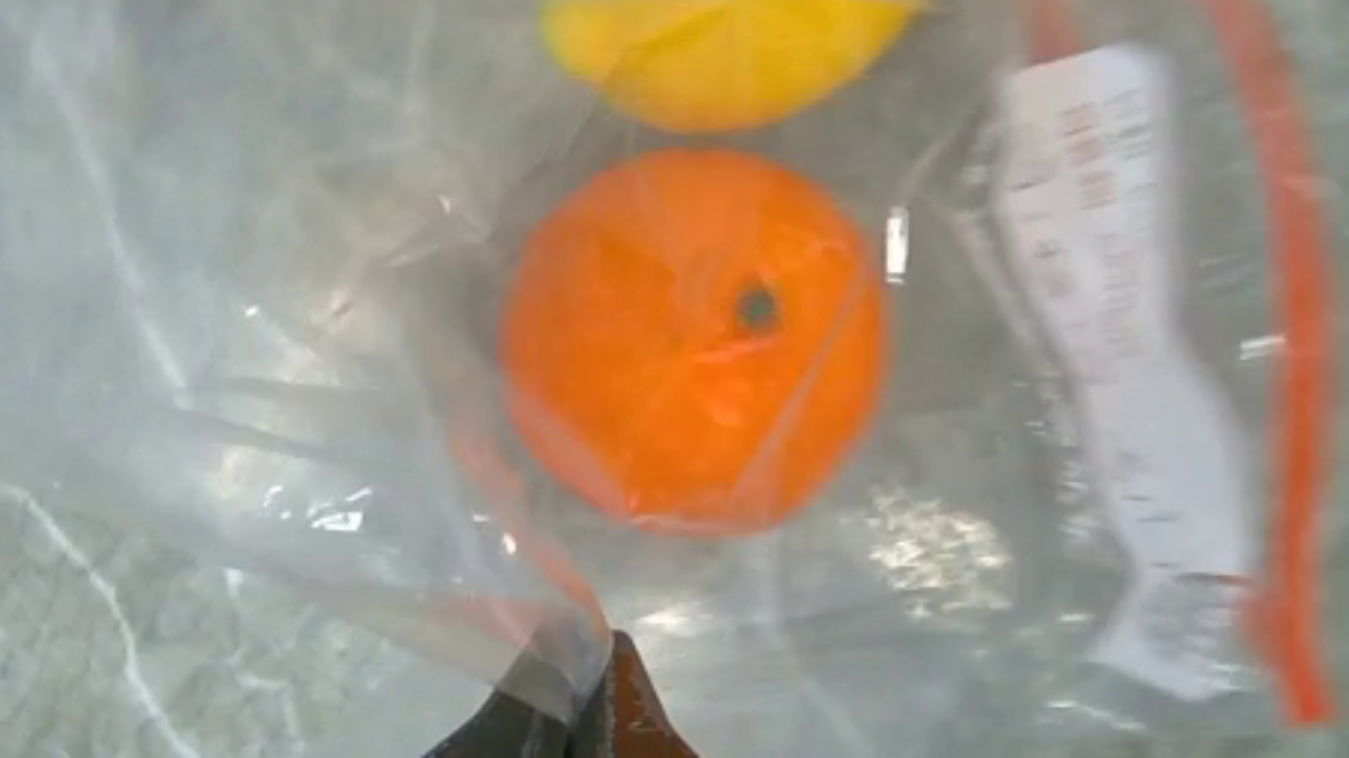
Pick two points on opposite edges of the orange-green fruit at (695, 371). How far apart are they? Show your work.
Physical size ≈ 8.6 cm
Edges: (695, 151), (695, 531)
Apparent size = 531 − 151 = 380 px
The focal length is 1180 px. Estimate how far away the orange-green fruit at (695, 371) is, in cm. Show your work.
Depth = focal length × physical size ÷ apparent size = 1180 × 8.6 ÷ 380 = 26.7 cm
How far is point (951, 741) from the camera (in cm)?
31.3
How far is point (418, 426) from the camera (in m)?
0.274
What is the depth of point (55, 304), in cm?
26.3
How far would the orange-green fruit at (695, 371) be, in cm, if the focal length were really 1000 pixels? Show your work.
Depth = focal length × physical size ÷ apparent size = 1000 × 8.6 ÷ 380 = 22.6 cm
